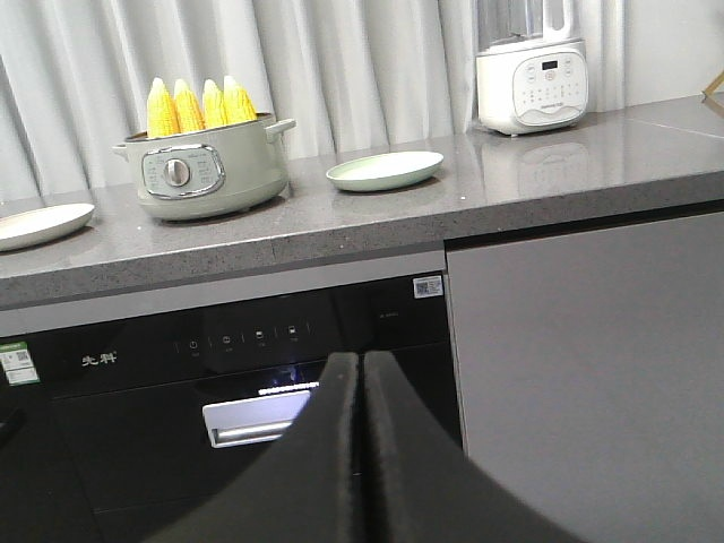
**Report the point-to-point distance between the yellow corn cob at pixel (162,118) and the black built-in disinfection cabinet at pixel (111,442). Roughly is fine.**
52 cm

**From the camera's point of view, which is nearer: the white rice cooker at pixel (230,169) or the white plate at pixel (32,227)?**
the white rice cooker

